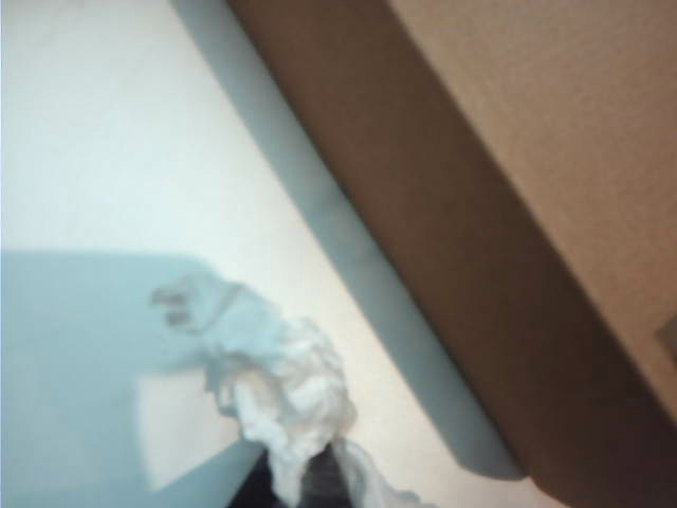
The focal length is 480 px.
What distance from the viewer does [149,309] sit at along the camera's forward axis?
0.351ft

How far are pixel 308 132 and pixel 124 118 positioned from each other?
0.04m

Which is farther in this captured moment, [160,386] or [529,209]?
[160,386]

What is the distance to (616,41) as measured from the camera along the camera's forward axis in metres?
0.14

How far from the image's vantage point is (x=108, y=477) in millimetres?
100

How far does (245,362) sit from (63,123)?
0.229 feet

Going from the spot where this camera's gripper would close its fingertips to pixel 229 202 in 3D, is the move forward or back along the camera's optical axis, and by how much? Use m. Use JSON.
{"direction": "forward", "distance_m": 0.020}

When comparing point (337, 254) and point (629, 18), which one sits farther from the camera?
point (629, 18)

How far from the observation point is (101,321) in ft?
0.34

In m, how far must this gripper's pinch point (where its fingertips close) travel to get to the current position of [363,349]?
0.03

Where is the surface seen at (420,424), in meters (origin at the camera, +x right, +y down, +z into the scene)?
(0.017, 0.040, 0.113)

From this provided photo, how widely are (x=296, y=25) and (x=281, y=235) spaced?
46mm

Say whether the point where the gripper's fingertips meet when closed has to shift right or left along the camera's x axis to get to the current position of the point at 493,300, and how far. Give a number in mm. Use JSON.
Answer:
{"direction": "right", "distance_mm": 34}

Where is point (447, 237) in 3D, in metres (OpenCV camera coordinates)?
(0.017, -0.003, 0.084)

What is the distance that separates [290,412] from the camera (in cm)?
9.1

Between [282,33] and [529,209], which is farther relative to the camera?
[282,33]

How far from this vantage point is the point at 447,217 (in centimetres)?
8.0

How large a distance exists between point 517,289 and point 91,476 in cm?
9.2

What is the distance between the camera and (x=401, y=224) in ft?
0.32

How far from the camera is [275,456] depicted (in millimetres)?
85

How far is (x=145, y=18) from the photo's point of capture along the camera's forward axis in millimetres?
119

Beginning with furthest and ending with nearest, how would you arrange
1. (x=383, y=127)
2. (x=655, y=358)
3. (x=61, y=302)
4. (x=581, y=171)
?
(x=581, y=171) → (x=61, y=302) → (x=383, y=127) → (x=655, y=358)

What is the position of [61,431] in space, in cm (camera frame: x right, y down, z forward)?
(-5.9, 3.6, 10.0)

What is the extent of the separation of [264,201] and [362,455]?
0.201 ft

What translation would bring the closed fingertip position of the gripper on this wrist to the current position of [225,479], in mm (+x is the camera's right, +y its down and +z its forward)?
(-17, 10, 9)

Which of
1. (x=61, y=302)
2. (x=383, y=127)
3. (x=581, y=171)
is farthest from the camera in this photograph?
(x=581, y=171)

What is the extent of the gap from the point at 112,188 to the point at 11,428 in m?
0.05
